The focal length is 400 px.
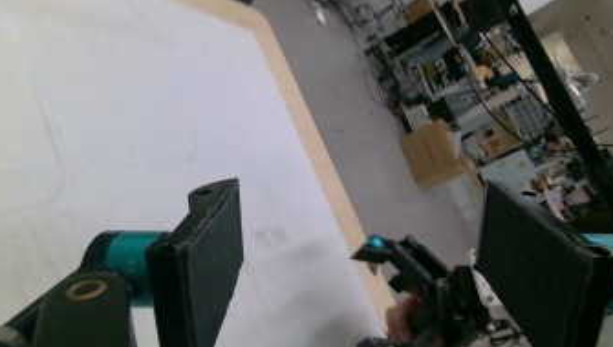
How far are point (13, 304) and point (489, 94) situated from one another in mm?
4093

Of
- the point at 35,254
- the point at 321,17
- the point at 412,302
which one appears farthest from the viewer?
the point at 321,17

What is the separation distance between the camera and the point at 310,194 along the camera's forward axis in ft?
1.703

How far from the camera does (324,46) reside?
108.98 inches

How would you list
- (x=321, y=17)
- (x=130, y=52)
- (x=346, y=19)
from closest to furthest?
(x=130, y=52) < (x=321, y=17) < (x=346, y=19)

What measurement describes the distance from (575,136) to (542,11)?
4158 millimetres

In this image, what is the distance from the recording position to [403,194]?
108.04 inches

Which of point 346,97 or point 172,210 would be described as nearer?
point 172,210

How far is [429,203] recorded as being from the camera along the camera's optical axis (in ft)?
10.225

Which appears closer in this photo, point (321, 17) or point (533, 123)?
point (321, 17)

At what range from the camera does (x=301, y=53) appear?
2.381m

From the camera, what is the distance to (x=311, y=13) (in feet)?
9.343

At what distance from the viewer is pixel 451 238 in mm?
3210

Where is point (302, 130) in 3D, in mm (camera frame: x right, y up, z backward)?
(-5, 63, -594)

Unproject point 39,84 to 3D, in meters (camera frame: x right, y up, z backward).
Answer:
(-0.190, 0.063, -0.291)

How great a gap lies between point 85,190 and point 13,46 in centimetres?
11.4

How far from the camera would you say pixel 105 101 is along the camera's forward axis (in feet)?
1.079

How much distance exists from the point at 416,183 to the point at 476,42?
58.67 inches

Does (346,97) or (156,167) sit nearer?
(156,167)

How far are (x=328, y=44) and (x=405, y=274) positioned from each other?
2.647 metres

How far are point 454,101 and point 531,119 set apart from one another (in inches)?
39.28

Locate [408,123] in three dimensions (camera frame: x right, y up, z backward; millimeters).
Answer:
(874, 425, -3366)

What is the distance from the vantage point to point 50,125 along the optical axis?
283mm
